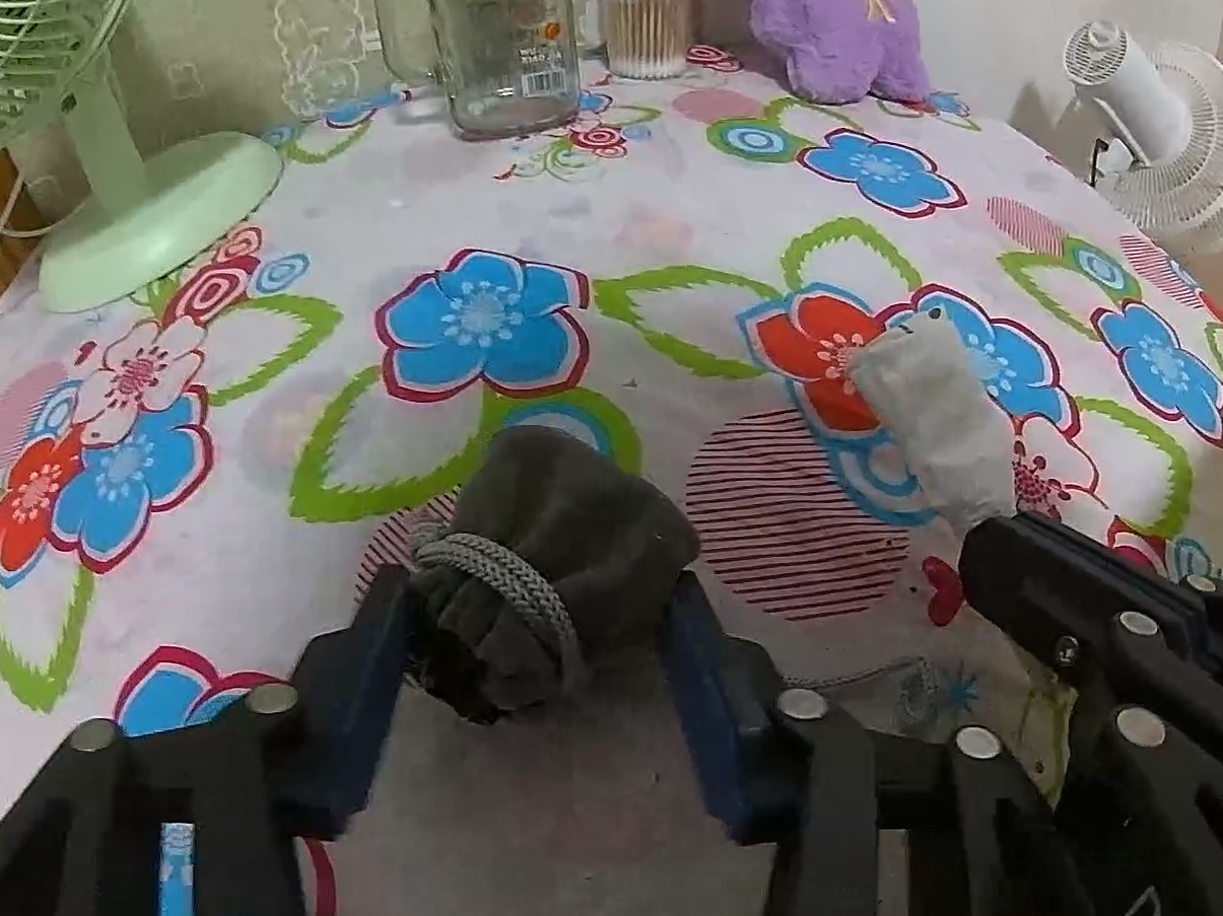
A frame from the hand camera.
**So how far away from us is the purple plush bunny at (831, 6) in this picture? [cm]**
28.6 cm.

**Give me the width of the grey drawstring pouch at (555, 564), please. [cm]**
5.7 cm.

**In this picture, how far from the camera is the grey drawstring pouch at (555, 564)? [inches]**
4.3 in.

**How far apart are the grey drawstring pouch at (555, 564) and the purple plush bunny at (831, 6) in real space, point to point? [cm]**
37.5 cm.

